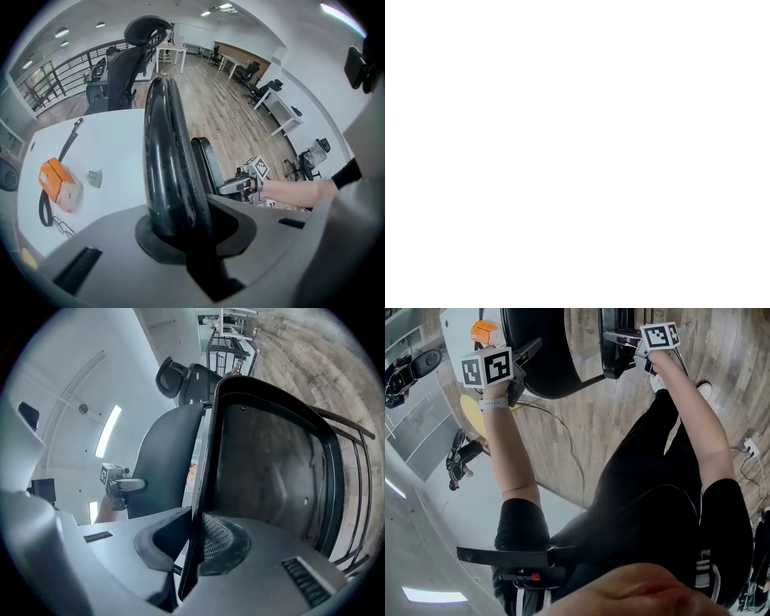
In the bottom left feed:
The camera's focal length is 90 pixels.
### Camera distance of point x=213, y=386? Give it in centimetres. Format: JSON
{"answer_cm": 55.2}

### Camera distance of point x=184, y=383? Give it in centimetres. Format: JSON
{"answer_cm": 46.9}

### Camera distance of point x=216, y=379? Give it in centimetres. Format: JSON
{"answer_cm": 55.6}

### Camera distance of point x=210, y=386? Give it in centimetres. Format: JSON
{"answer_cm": 54.0}

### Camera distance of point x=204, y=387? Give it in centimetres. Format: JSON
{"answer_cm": 52.2}

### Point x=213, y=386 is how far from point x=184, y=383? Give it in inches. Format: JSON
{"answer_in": 9.0}

